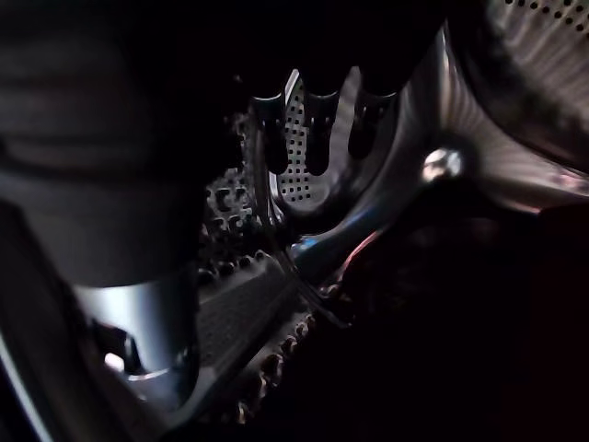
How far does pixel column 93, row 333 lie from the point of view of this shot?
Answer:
3.0 in
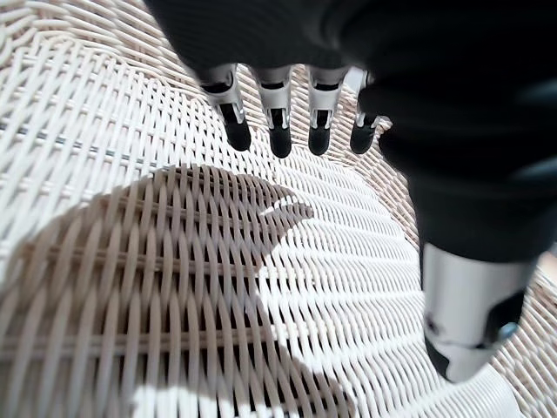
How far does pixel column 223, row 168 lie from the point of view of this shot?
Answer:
6.6 in
